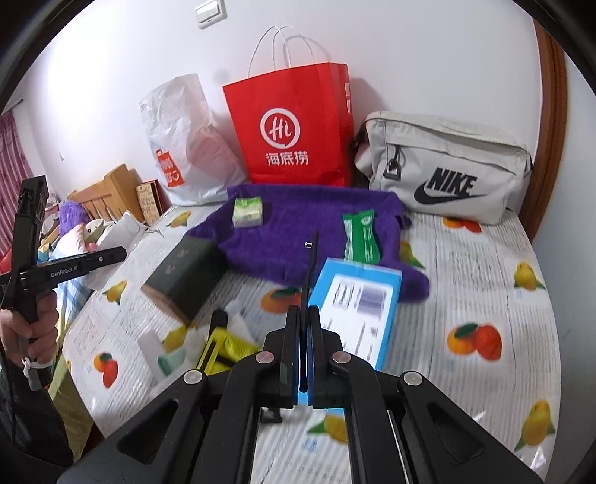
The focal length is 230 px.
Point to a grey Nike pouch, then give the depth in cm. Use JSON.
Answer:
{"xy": [443, 168], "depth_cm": 31.8}

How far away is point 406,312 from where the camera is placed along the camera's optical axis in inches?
10.31

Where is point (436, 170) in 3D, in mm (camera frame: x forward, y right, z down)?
(326, 227, -142)

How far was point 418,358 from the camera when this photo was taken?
215mm

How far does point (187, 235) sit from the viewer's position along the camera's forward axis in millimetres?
348

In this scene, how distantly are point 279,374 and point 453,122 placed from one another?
1.583 feet

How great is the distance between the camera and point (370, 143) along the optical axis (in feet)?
1.239

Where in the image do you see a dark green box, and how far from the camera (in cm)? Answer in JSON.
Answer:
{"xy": [183, 276], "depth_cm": 28.3}

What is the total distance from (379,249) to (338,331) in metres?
0.164

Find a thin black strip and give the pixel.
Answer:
(311, 268)

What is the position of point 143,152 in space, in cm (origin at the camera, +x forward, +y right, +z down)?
(70.7, -65.7, -41.7)

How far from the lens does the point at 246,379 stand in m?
0.065

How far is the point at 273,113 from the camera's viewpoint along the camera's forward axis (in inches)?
14.81

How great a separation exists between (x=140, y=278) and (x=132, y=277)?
3.0 cm

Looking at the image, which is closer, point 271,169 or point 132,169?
point 271,169

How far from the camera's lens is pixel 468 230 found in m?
0.341

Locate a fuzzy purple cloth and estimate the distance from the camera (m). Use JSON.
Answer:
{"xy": [306, 227], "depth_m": 0.406}

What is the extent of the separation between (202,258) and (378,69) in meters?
0.497

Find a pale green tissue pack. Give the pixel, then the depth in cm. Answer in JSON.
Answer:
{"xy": [248, 212], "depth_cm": 42.1}

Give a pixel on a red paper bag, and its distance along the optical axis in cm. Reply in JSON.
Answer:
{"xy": [294, 123], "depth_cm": 37.8}

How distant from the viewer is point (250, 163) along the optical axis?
19.14 inches

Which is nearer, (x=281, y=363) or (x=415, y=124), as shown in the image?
(x=281, y=363)
